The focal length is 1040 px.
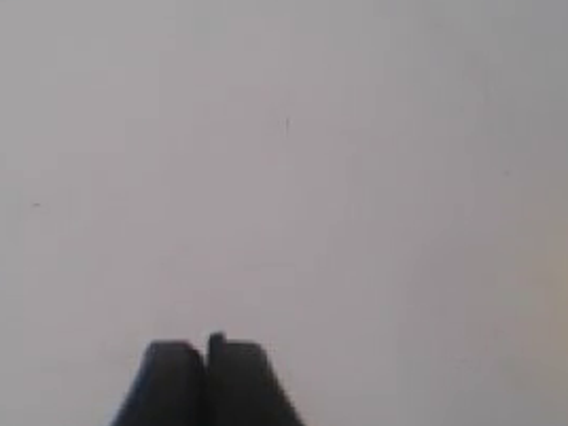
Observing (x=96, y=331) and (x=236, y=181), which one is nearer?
(x=96, y=331)

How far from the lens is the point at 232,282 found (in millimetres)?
308

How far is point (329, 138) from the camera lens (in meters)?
0.35

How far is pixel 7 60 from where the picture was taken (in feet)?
1.28

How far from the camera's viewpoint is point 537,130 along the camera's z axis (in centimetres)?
34.9

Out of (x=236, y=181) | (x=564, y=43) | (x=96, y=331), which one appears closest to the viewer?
(x=96, y=331)

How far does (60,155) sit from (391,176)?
0.366 ft

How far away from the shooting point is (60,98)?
372 millimetres

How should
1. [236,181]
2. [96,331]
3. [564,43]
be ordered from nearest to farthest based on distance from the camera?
[96,331] < [236,181] < [564,43]

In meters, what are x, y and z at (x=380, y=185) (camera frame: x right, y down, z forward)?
(0.030, -0.009, 0.333)

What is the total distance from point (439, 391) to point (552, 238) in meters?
0.07

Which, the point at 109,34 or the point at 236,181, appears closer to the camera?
the point at 236,181

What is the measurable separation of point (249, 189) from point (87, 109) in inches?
2.89

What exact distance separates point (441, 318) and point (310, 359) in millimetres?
39

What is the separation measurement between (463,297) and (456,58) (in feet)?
0.36

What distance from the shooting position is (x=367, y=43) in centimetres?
38.6

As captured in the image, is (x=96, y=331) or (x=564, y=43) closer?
(x=96, y=331)

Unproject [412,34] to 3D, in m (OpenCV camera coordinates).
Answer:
(0.047, -0.066, 0.388)

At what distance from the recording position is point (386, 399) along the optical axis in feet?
0.91

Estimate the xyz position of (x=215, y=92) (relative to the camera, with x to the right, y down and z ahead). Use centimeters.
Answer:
(-2.5, -4.3, 37.1)

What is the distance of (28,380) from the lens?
286 millimetres

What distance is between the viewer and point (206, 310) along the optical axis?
30.1 cm

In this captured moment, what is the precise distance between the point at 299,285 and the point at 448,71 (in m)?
0.11
